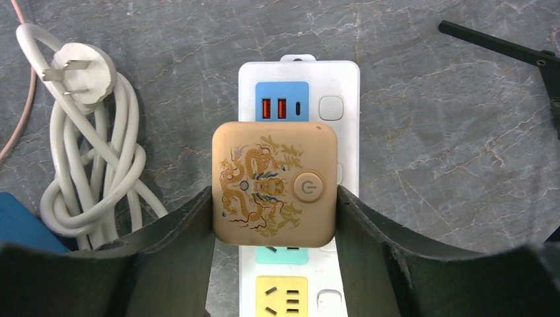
**Checking: how far is point (x=401, y=221) from my camera right now?
(a) 330 mm
(b) 211 mm
(c) 517 mm**
(b) 211 mm

**Where along the depth axis is point (x=191, y=49), counting from the camera?
(a) 215 mm
(b) 108 mm
(c) 429 mm**
(a) 215 mm

**From point (x=401, y=221), how far is point (x=153, y=98)?
(a) 208 mm
(b) 363 mm**
(a) 208 mm

**Determine the additional camera distance of point (x=153, y=98) over point (x=531, y=277).
(a) 106 mm
(b) 308 mm
(c) 181 mm**
(c) 181 mm

**How far does the camera sit from point (x=117, y=63)?
(a) 939 mm
(b) 452 mm
(c) 105 mm
(d) 218 mm**
(d) 218 mm

